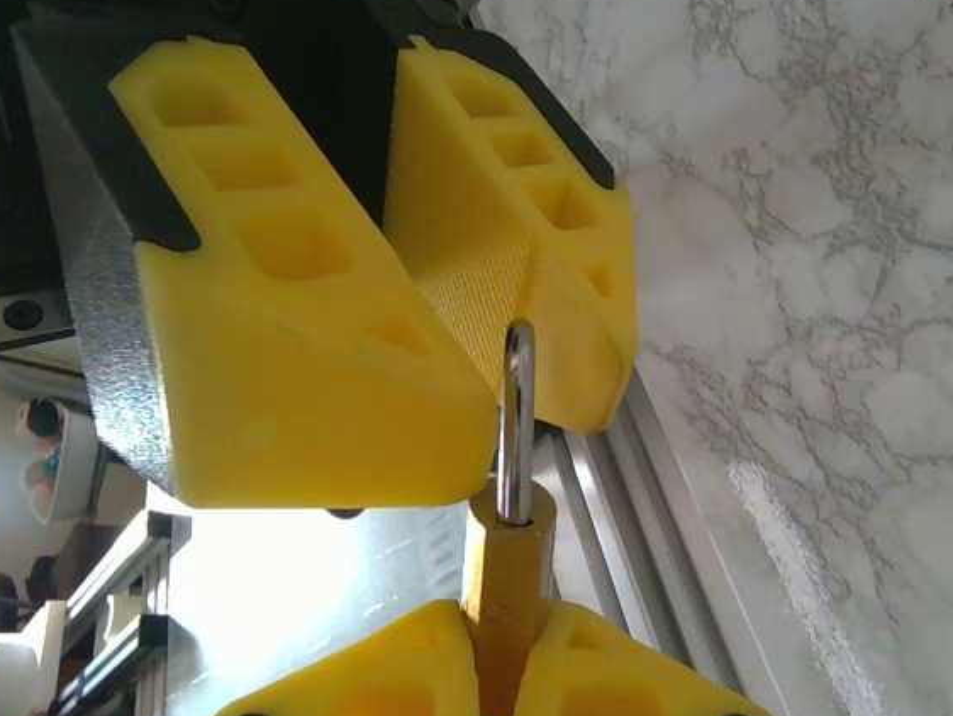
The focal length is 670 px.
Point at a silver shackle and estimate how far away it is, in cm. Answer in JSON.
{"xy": [519, 408], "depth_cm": 7.6}
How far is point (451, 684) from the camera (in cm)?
7.0
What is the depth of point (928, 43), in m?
0.239
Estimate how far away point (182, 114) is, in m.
0.080
